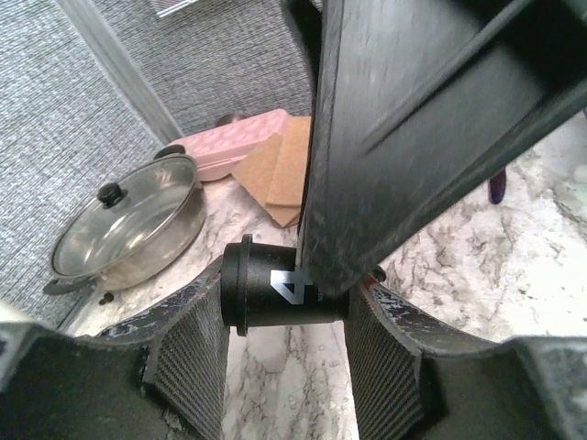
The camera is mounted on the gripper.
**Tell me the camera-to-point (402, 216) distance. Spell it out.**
eight centimetres

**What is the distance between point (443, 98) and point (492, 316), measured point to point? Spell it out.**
twenty-eight centimetres

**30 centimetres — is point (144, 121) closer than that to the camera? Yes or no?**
no

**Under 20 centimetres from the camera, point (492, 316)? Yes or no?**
no

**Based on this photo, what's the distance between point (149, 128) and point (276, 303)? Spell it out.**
seventy-nine centimetres

